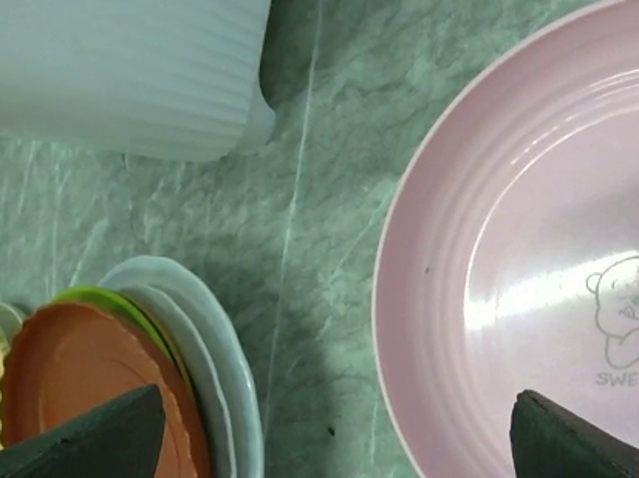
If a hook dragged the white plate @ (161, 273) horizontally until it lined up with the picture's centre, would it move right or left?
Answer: right
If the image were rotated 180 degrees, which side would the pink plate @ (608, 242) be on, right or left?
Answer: left
